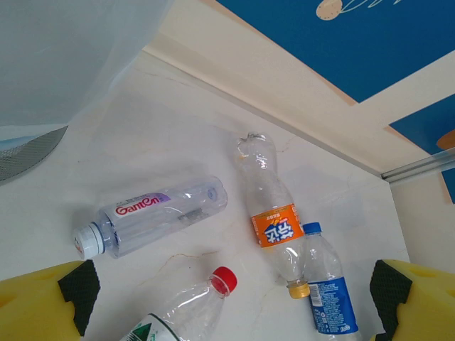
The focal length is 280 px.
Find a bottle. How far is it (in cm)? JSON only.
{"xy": [126, 225], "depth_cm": 28.0}
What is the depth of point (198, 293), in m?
0.352
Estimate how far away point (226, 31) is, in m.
0.433
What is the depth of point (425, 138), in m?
0.702
